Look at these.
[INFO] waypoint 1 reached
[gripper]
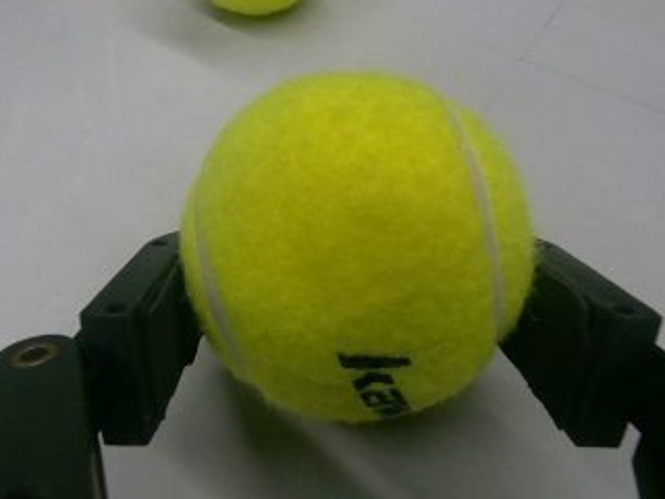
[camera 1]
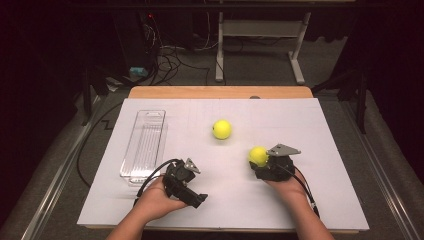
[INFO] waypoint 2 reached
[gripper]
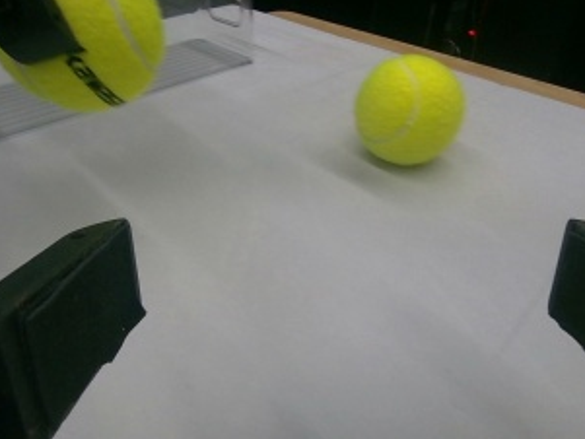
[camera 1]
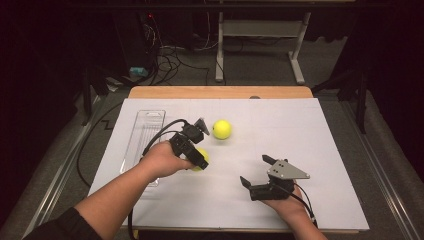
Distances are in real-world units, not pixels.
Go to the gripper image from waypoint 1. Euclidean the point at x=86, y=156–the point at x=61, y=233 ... 1.2 inches
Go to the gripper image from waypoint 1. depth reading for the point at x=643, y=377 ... 2.7 inches
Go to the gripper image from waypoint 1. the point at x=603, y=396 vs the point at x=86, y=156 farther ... the point at x=86, y=156
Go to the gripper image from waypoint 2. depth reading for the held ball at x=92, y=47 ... 6.3 inches
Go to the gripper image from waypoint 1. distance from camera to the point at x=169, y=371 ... 2.9 inches
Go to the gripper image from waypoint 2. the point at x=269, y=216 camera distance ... 9.1 inches
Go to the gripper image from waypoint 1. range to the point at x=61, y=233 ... 5.1 inches
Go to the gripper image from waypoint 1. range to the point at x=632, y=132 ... 6.7 inches
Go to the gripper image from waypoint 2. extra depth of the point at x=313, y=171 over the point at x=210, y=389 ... 4.4 inches
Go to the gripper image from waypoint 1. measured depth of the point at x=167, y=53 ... 7.1 inches
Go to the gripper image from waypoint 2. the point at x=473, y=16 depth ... 63.8 inches
